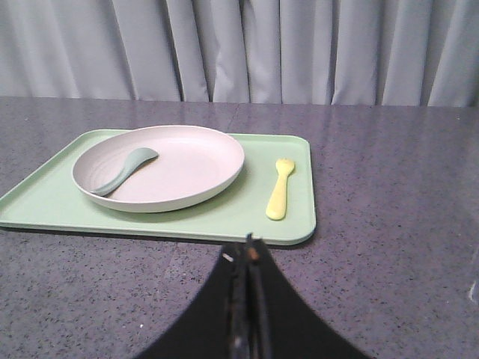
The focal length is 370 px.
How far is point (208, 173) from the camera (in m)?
0.515
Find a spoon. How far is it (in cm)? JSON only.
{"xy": [138, 156], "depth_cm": 53.2}
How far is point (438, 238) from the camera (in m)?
0.386
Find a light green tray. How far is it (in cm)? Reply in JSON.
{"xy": [46, 201], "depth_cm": 46.3}
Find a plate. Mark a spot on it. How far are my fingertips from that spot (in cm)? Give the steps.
Where the fingertips would meet: at (246, 271), depth ≈ 11.7 cm
Plate: at (200, 160), depth ≈ 54.9 cm
Forward = object depth − fingertip depth = 54.9 − 11.7 = 43.2 cm
Right of the fingertips ≈ -5.8 cm
Down from the fingertips ≈ -4.8 cm
Straight-line distance = √(forward² + right² + down²) = √(43.2² + (-5.8)² + (-4.8)²) = 43.9 cm
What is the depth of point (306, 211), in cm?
42.8
